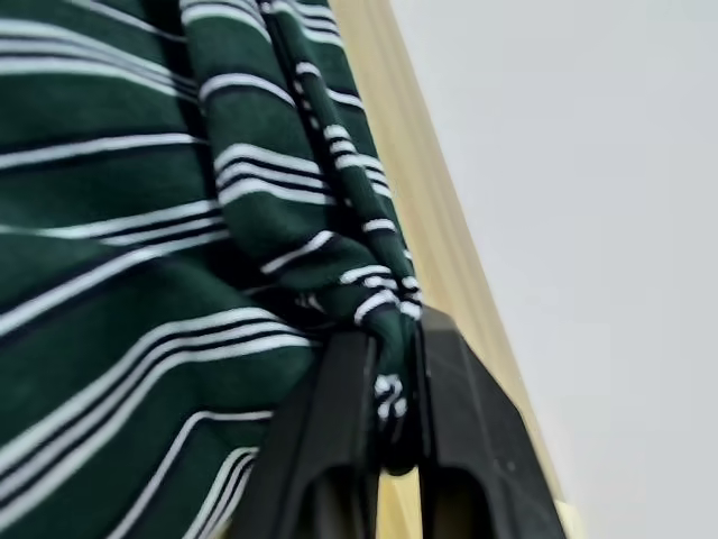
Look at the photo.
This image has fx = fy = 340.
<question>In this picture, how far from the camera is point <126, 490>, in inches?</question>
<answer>3.4 inches</answer>
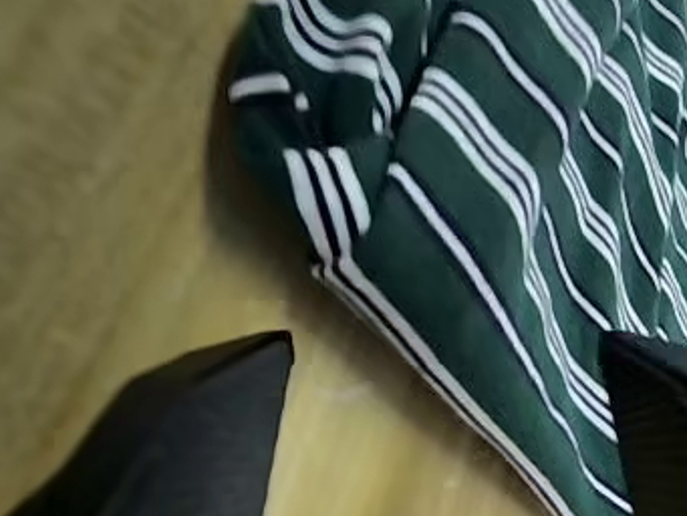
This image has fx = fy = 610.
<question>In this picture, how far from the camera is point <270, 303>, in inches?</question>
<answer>4.8 inches</answer>
